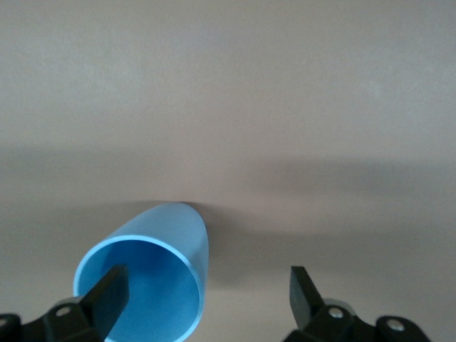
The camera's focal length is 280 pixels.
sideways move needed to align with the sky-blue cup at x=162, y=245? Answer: Left: 2.8 centimeters
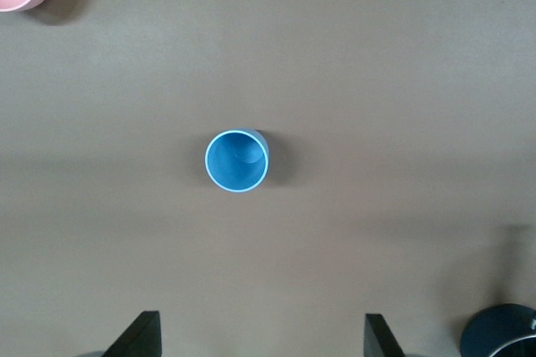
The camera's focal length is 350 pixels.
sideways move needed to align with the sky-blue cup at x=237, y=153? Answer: Left: 6.3 centimeters
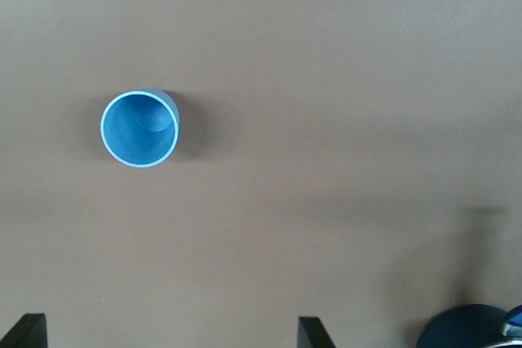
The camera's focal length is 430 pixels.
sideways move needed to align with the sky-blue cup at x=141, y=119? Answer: Left: 6.3 centimeters
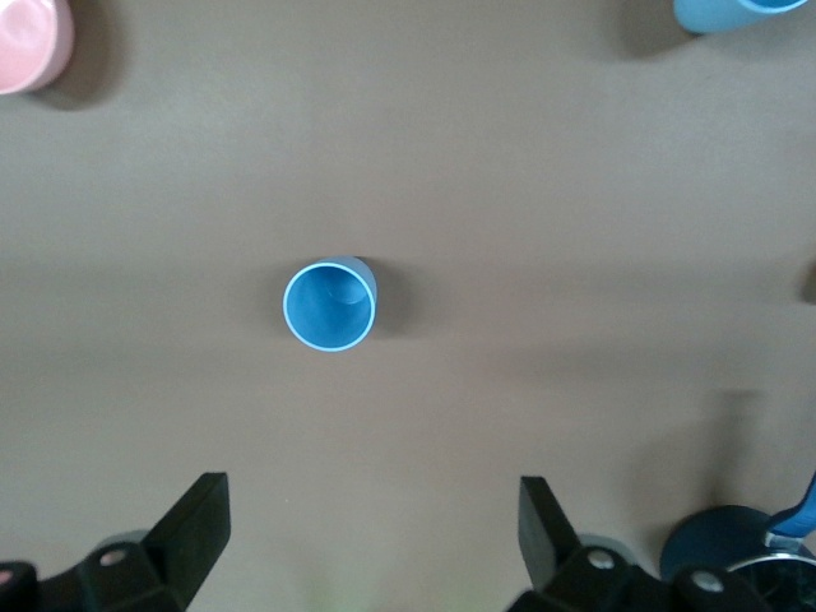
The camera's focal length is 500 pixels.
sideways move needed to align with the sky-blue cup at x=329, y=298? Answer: Left: 7.1 centimeters
